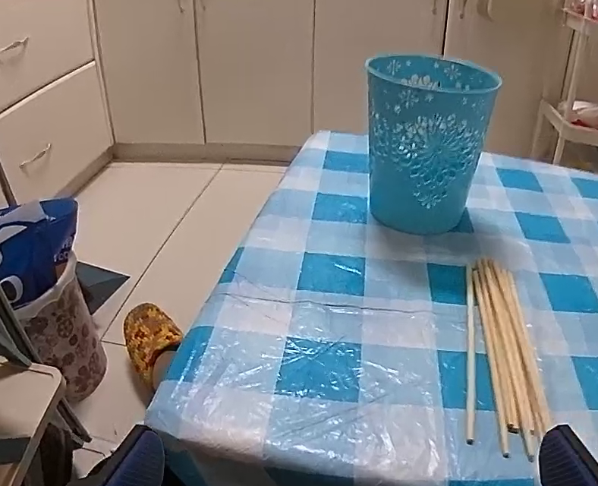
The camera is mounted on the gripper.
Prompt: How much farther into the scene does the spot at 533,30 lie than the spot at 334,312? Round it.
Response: The depth gap between the spot at 334,312 and the farther spot at 533,30 is 72cm.

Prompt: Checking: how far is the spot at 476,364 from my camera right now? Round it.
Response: From where the picture was taken, the spot at 476,364 is about 32cm away.

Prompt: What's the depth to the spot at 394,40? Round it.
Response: From the viewpoint of this photo, the spot at 394,40 is 125cm away.

